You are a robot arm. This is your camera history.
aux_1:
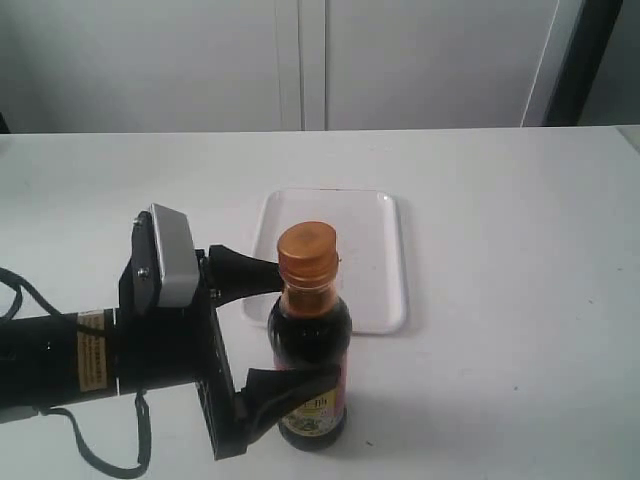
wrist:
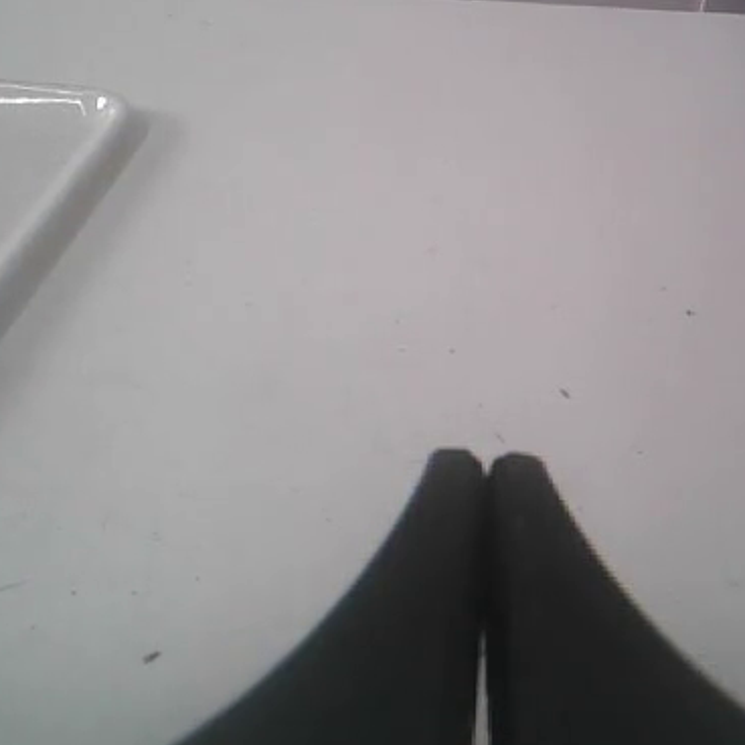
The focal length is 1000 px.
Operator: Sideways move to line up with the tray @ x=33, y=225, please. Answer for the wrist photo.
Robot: left: 193 mm
